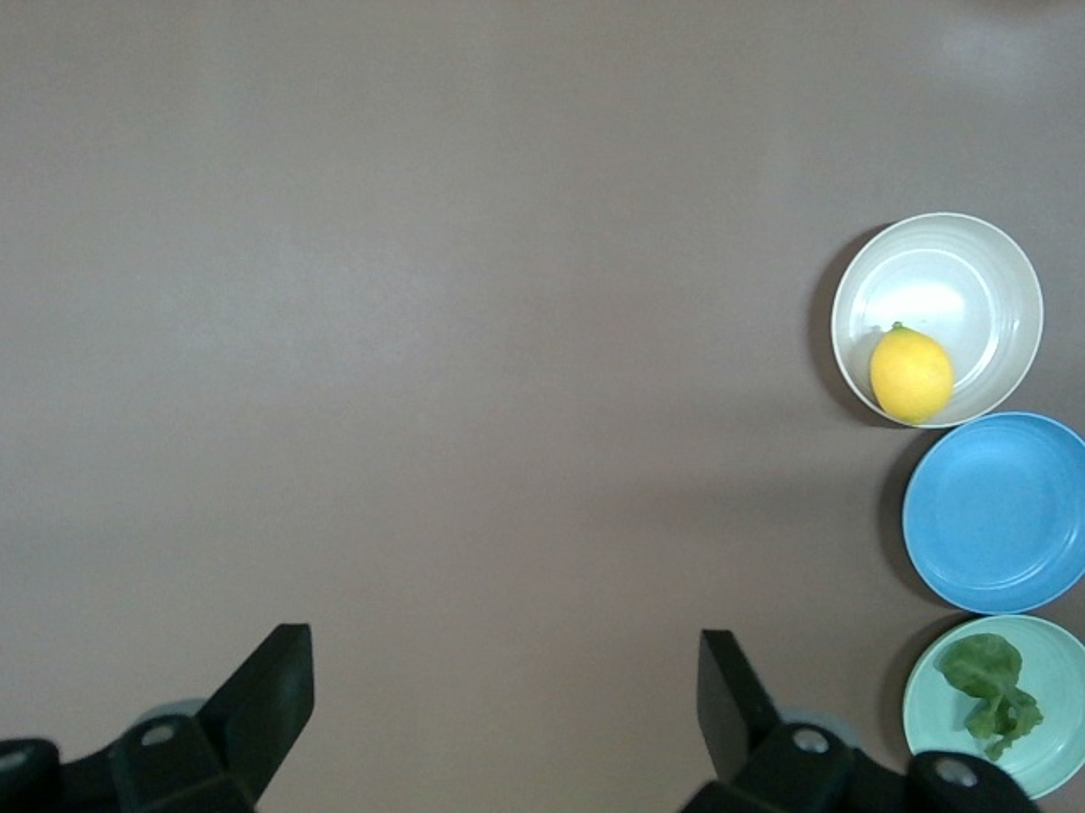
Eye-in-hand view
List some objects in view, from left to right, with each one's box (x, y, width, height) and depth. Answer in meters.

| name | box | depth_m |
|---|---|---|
| white bowl | [831, 212, 212, 217] | 0.616 |
| yellow lemon | [870, 322, 84, 103] | 0.572 |
| blue bowl | [902, 412, 183, 203] | 0.640 |
| green leafy vegetable | [938, 633, 105, 127] | 0.642 |

